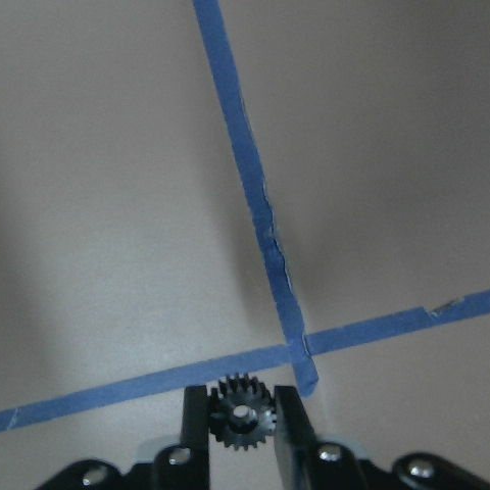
In the wrist image, what vertical offset does the bearing gear have from the end effector's pointing axis? Answer: 0.4 in up.
Tell me the distance from the viewpoint to the bearing gear. Answer: Approximately 5.7 in.
